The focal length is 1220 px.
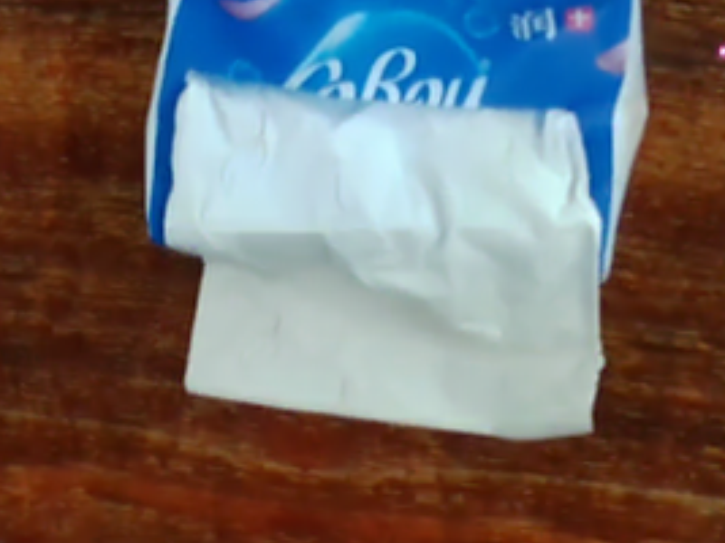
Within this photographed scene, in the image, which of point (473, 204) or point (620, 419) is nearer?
point (473, 204)

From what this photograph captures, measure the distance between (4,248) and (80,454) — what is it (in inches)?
3.03

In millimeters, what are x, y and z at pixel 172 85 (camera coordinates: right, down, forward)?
(-58, -57, 375)

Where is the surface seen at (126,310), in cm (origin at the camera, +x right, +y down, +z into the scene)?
(-8.2, 1.3, 42.0)

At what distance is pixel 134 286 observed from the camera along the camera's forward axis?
0.420 metres

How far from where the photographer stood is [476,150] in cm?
36.9

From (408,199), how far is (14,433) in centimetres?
16.3

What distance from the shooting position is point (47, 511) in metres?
0.419

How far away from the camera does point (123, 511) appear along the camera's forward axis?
0.420 meters

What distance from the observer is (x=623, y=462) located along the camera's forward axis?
1.392 feet

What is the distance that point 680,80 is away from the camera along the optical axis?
0.424 metres

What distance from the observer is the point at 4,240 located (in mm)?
418

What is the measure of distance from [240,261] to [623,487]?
0.151 meters

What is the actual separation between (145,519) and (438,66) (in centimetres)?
18.3

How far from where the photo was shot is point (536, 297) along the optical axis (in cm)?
38.4

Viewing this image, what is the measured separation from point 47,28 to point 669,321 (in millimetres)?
232

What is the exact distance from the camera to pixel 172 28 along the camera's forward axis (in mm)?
378

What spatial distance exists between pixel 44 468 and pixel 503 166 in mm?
188

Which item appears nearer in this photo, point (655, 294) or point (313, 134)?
point (313, 134)

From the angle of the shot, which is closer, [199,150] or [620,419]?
[199,150]

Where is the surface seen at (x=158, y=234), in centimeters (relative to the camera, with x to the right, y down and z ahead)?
(-6.3, -1.2, 38.0)
